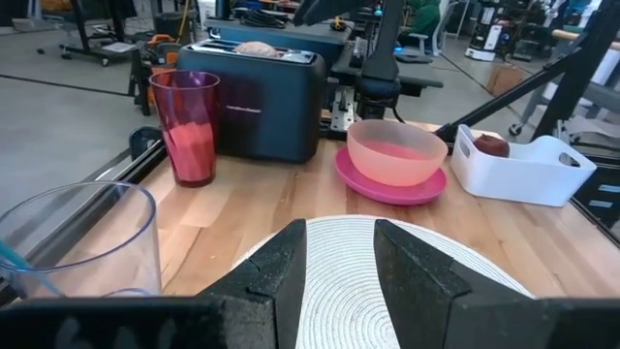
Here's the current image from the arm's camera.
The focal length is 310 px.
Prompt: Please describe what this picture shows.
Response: The picture shows a wooden tabletop seen past black gripper fingers, holding a round white ribbed mat, a dark toaster, a pink bowl on a plate, two plastic cups and a white basket, with a cluttered workspace behind.

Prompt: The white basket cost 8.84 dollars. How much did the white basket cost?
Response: The white basket cost 8.84 dollars.

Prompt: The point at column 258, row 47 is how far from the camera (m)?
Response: It's roughly 0.50 meters from the lens.

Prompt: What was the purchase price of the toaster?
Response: The photo cannot show that.

